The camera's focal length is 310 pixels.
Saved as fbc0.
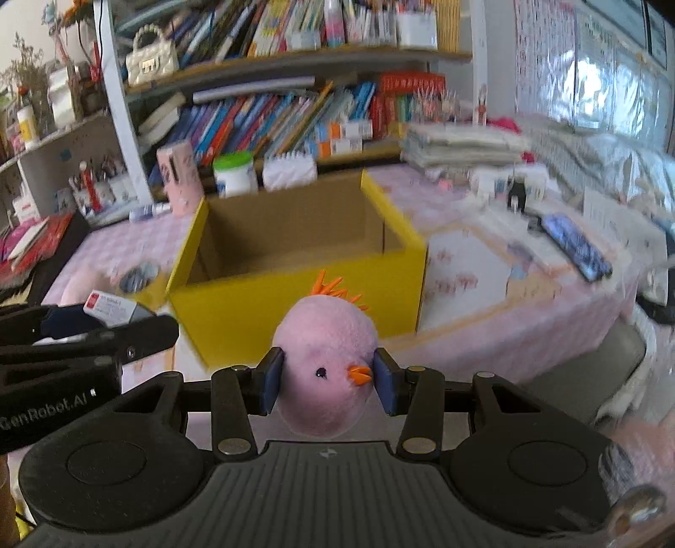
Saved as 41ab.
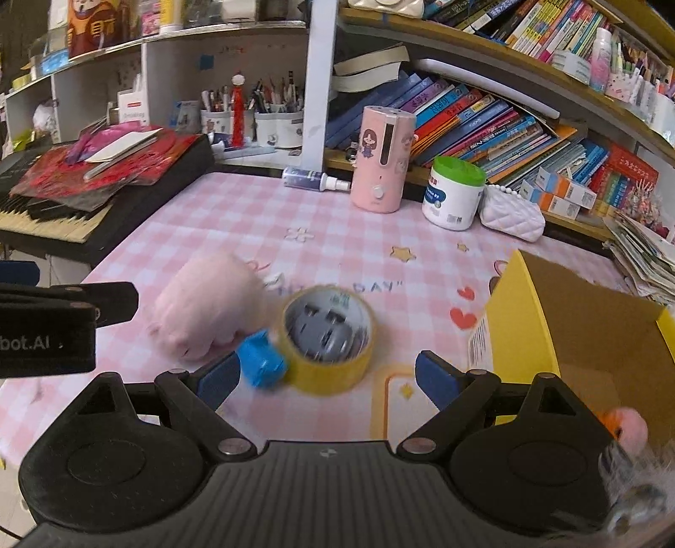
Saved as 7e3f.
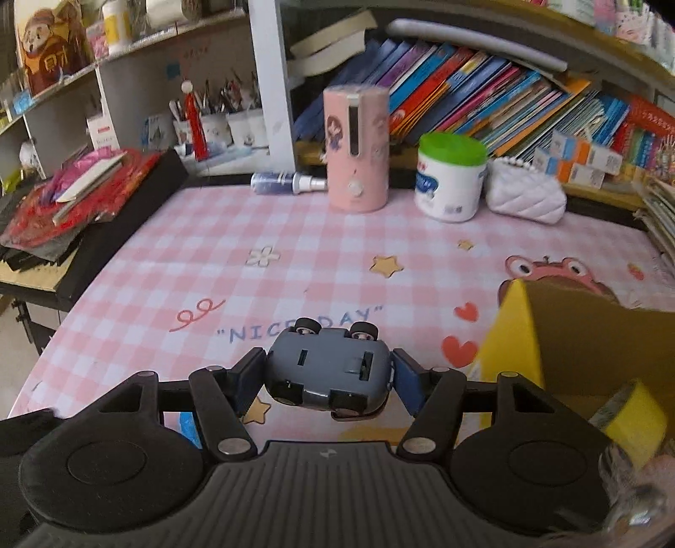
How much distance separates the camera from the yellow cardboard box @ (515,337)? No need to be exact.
14 cm
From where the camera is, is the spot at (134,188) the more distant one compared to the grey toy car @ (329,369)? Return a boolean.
true
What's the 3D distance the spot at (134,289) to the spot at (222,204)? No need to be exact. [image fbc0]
18 cm
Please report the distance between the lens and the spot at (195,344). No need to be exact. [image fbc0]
30 cm
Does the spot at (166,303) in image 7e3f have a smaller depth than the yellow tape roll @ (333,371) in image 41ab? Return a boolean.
false
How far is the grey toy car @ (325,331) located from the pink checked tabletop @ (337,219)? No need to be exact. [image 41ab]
27 cm
